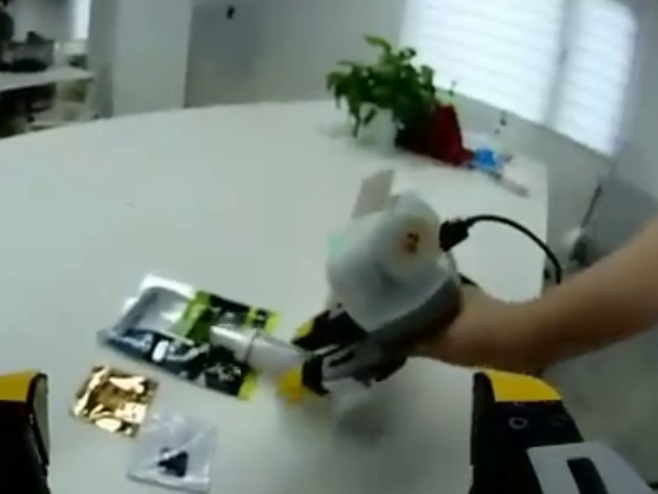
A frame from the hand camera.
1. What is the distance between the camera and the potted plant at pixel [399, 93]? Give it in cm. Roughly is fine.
99 cm
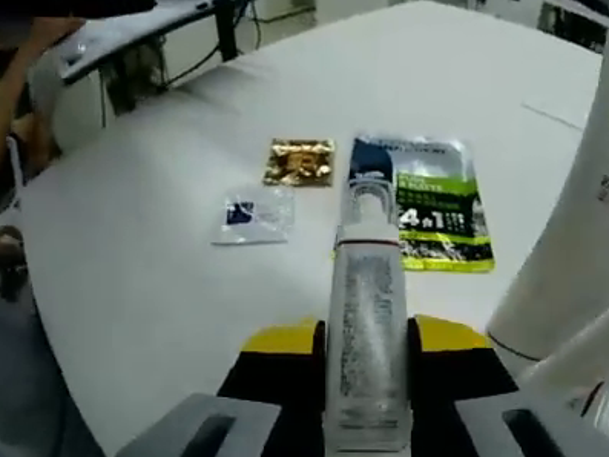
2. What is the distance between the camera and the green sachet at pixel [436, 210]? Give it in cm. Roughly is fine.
25 cm
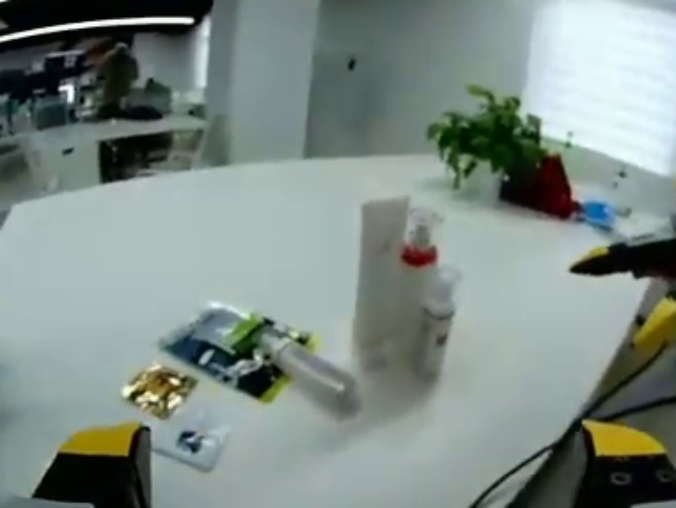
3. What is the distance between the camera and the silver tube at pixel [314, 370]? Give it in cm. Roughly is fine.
36 cm
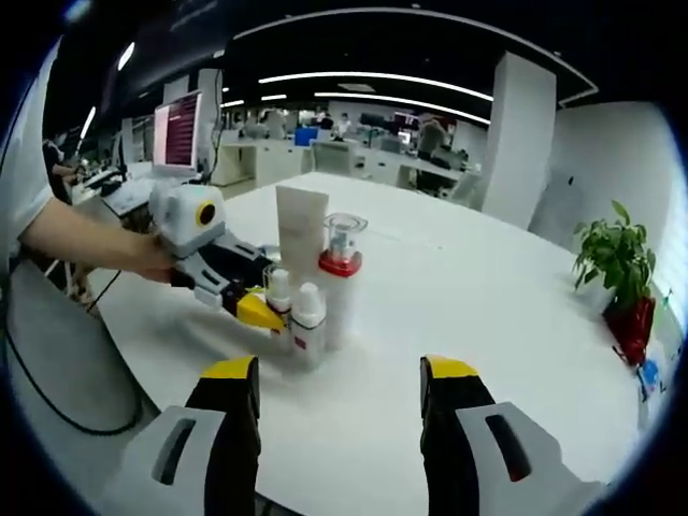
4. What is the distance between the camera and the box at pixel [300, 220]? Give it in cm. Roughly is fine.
23 cm
